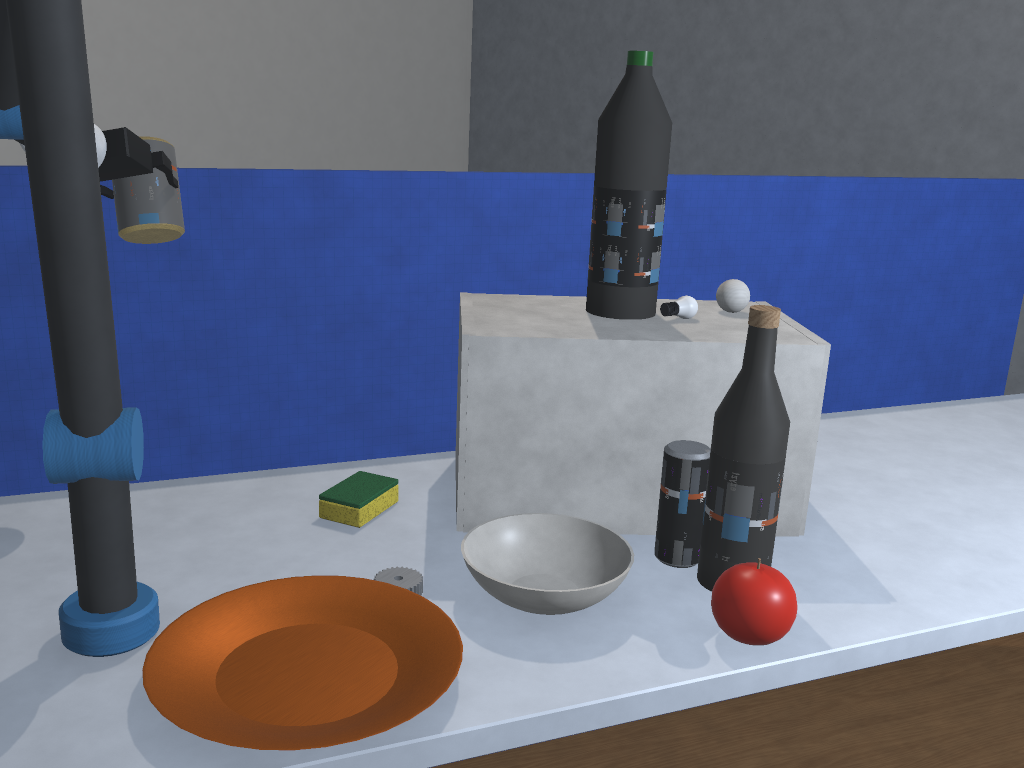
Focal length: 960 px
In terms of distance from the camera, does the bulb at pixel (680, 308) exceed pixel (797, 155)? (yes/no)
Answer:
No.
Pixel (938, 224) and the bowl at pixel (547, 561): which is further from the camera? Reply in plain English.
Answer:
That's pixel (938, 224).
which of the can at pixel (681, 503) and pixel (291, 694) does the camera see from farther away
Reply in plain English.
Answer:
I think the can at pixel (681, 503).
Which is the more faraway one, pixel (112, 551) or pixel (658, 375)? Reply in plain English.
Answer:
Pixel (658, 375), it's more distant.
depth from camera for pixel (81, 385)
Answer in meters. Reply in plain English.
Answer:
0.788 m from the camera.
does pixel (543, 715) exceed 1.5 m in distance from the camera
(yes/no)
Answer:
No.
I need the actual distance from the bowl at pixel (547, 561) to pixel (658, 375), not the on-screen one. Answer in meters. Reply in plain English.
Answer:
I'd say 0.242 m.
